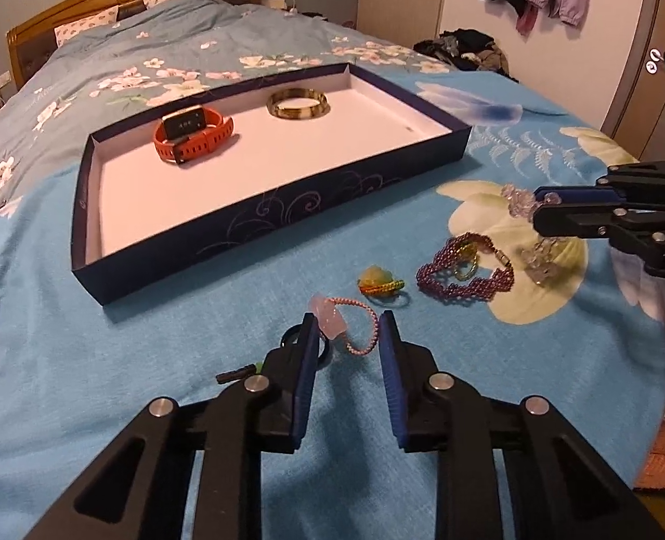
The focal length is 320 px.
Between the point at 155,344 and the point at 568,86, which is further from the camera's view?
the point at 568,86

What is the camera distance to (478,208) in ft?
0.687

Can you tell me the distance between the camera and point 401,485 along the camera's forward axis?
0.107m

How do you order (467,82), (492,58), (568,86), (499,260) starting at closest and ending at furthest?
(499,260), (467,82), (568,86), (492,58)

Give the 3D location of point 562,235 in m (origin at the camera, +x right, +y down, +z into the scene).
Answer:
(0.123, -0.016, 0.138)

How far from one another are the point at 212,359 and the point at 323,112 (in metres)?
0.252

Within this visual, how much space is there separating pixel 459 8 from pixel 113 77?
1824 mm

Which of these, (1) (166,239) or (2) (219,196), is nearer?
(1) (166,239)

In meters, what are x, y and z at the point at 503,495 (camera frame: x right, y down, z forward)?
(0.071, 0.101, 0.099)

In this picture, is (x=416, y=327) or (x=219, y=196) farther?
(x=219, y=196)

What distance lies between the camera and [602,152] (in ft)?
0.958

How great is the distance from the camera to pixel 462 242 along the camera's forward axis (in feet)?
0.598

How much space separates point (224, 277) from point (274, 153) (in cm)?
12.2

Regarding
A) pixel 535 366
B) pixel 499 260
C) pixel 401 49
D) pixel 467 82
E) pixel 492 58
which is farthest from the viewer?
pixel 492 58

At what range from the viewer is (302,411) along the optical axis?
8.1 cm

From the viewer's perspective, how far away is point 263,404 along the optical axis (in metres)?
0.077

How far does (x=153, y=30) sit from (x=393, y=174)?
1694 millimetres

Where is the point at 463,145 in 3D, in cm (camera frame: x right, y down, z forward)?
(10.9, -10.3, 23.6)

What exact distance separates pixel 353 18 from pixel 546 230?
2.800 meters

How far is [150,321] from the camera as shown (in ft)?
0.487

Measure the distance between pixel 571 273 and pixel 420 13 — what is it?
2184 millimetres

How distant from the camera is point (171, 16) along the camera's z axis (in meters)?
1.135

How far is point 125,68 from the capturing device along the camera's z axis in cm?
57.6
